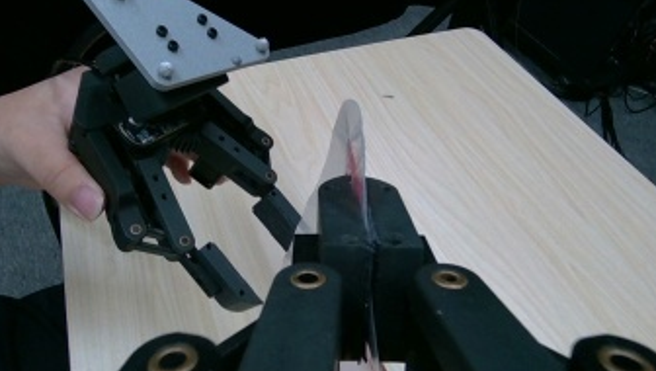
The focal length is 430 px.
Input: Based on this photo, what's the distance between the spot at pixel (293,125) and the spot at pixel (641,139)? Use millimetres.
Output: 1481
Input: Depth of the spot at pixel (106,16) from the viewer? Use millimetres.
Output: 161
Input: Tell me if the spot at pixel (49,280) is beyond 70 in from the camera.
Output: no
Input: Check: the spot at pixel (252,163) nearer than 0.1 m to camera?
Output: no
